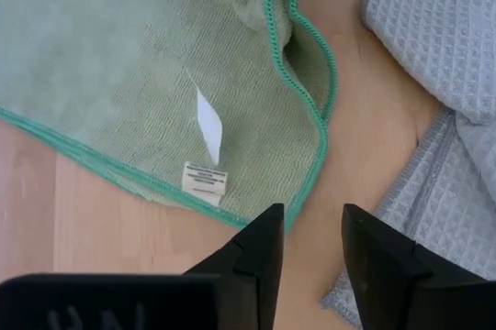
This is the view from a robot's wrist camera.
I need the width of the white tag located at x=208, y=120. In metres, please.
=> about 0.014 metres
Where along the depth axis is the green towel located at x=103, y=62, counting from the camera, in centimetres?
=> about 20.8 centimetres
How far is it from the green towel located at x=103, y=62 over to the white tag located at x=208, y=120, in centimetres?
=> about 9.2 centimetres
